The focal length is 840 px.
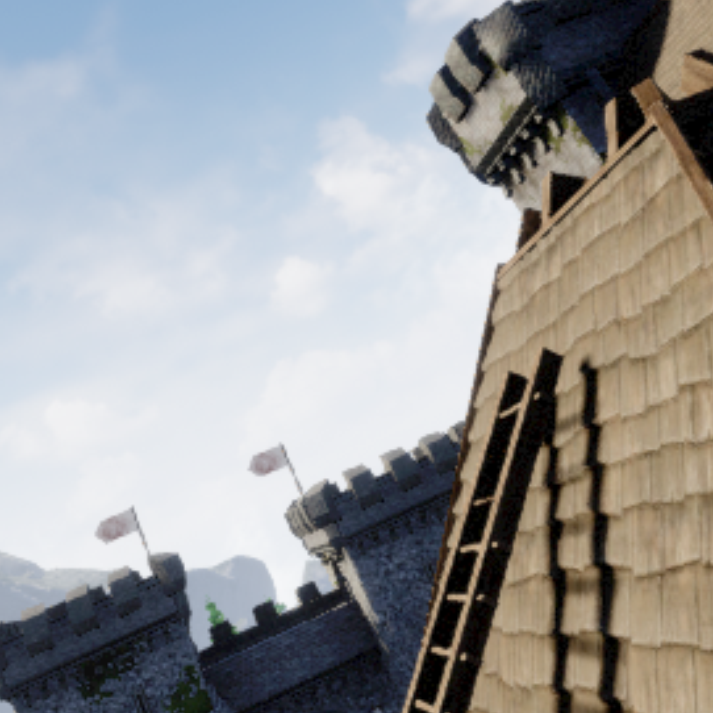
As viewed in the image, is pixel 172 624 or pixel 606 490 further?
pixel 172 624

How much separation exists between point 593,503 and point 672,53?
23.8 m

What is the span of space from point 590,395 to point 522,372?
4.21 feet

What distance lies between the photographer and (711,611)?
4.68 meters

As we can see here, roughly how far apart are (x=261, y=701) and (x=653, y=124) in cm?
5144

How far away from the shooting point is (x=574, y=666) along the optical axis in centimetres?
600

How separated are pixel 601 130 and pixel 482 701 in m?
24.4

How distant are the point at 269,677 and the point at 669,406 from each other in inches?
2012

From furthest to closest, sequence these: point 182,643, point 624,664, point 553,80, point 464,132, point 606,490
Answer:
1. point 182,643
2. point 464,132
3. point 553,80
4. point 606,490
5. point 624,664

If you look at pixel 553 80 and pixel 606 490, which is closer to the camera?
pixel 606 490

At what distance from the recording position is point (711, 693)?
15.2 feet

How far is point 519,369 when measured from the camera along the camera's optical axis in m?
7.58

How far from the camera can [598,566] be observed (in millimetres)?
5870

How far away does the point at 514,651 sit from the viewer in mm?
7018

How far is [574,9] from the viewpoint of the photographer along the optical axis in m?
28.8

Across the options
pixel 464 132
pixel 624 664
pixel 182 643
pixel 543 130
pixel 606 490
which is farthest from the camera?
pixel 182 643

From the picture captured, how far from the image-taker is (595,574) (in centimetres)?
591

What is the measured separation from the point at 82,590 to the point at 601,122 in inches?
1447

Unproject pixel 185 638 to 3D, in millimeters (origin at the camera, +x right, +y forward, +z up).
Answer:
(-9883, 49665, -14912)

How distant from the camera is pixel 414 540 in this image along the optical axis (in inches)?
2105

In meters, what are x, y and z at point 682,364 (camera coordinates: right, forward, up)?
(1.66, 5.09, 0.04)

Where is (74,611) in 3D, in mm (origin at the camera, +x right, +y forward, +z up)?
(-15640, 47646, -13537)
